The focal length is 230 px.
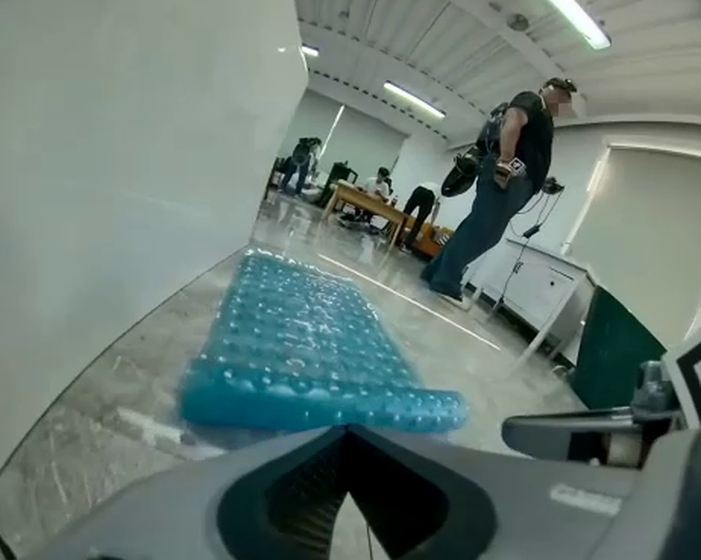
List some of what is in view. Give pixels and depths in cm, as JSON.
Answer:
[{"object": "person", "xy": [506, 175], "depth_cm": 110.2}, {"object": "mat", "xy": [302, 349], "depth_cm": 37.3}]

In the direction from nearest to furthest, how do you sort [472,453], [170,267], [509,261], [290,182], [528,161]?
[472,453]
[170,267]
[528,161]
[509,261]
[290,182]

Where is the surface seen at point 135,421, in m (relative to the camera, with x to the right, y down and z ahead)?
(-0.211, 0.130, 0.144)

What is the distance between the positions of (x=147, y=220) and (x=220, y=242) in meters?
0.280

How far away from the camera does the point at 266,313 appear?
425mm

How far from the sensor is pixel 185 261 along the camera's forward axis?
1.186 ft

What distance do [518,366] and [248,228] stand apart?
4.175 feet

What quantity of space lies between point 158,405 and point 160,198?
250 mm

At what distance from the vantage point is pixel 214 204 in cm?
40.2

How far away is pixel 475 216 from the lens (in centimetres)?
139.9

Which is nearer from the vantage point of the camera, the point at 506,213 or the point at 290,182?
the point at 506,213

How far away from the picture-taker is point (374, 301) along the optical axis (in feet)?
2.564

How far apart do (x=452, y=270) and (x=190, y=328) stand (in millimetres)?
1511

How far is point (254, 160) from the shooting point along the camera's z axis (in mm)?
514

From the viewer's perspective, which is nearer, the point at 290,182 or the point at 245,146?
the point at 245,146

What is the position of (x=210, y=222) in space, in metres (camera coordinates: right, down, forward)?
(-0.275, -0.122, 0.412)

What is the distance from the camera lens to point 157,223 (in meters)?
0.247

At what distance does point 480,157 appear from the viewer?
138.4 cm
